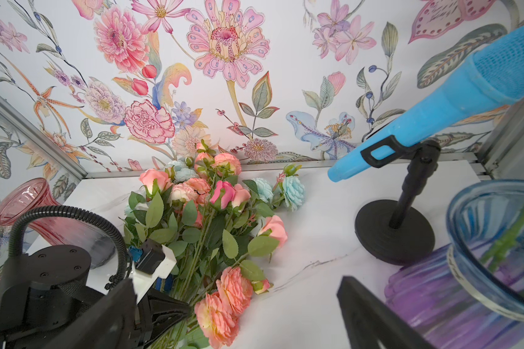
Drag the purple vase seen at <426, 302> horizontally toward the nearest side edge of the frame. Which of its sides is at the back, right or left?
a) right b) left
b
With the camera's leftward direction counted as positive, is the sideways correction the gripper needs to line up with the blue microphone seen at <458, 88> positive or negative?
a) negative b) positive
a
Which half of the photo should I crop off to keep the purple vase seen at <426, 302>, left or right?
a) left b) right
a
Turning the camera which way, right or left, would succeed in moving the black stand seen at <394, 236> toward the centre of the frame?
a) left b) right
b
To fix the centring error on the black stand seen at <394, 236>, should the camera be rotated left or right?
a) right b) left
a
